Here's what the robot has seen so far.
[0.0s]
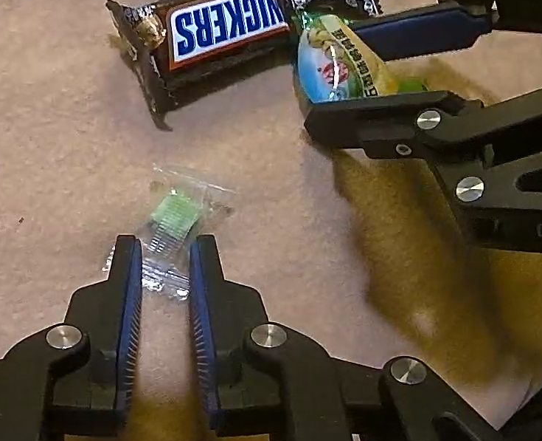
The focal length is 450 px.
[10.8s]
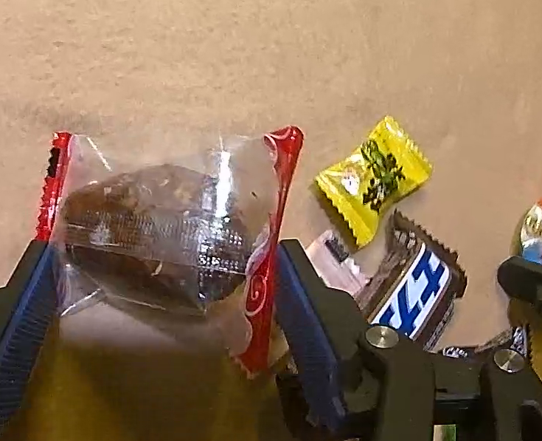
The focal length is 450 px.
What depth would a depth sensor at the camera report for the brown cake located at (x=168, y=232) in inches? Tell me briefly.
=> That's 4.4 inches.
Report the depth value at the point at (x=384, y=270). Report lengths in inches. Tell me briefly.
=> About 5.8 inches from the camera.
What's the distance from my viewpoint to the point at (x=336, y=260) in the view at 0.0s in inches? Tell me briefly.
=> Depth: 6.2 inches.
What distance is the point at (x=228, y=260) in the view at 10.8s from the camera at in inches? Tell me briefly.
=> Depth: 4.5 inches.
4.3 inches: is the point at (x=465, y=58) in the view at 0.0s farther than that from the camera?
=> Yep.
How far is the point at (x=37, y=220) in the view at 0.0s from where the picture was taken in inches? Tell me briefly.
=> Looks like 4.7 inches.
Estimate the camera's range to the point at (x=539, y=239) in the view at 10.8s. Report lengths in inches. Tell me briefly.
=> 7.0 inches, roughly.
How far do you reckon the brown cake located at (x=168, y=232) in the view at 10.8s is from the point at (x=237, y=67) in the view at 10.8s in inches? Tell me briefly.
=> Best guess: 2.8 inches.
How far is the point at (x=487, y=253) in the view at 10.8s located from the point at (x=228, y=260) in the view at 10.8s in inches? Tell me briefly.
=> Approximately 4.8 inches.
